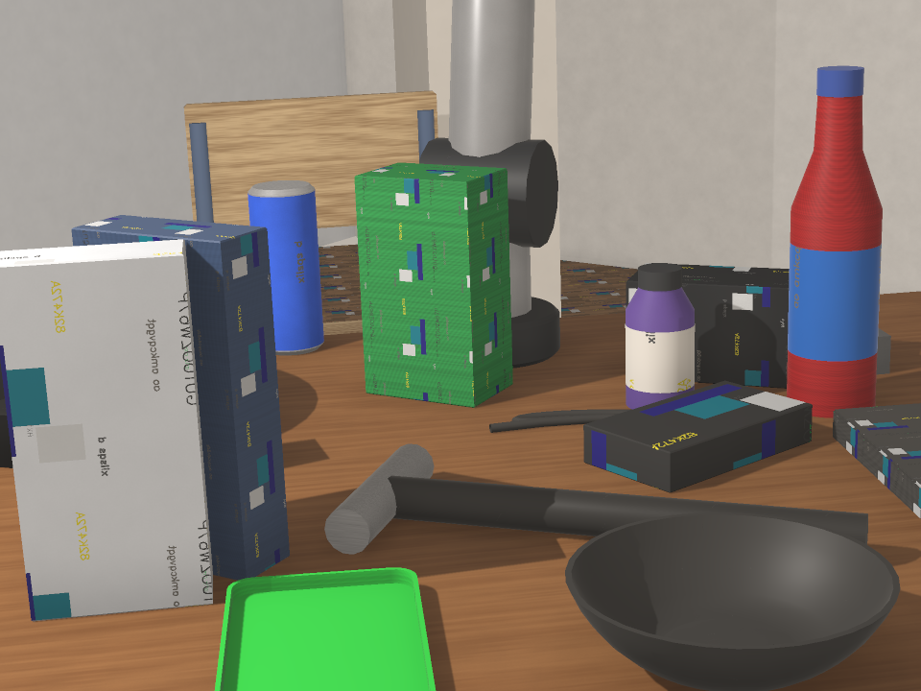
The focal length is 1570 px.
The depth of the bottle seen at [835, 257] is 1.032 meters.
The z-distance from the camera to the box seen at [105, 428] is 0.776 meters.
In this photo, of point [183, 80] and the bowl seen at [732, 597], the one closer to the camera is the bowl seen at [732, 597].
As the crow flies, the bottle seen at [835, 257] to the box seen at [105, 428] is 0.503 meters.
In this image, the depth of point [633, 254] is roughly 5.065 meters.
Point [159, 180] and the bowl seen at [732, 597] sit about 4.316 meters from each other.
